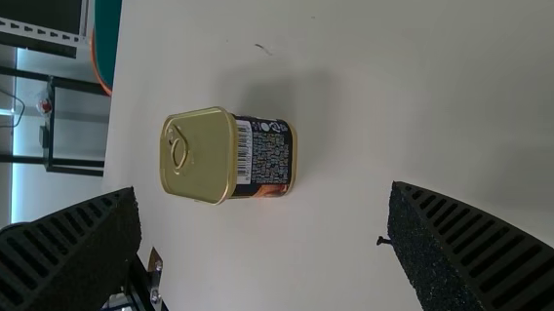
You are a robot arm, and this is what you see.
| the can_width (m) | 0.049 |
